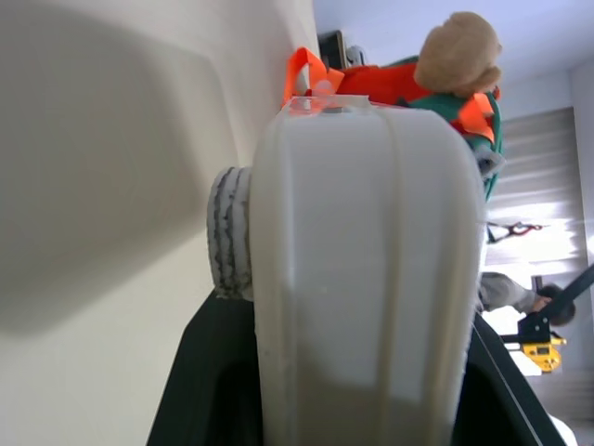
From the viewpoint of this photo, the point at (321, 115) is 6 cm away.
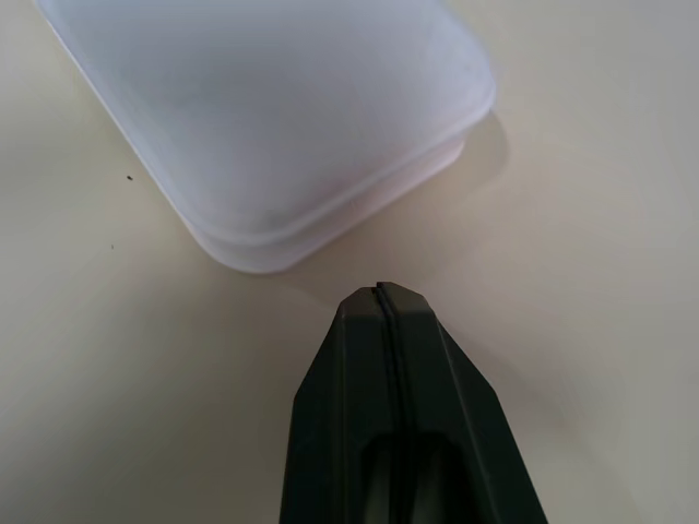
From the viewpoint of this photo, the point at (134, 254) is 10 cm away.
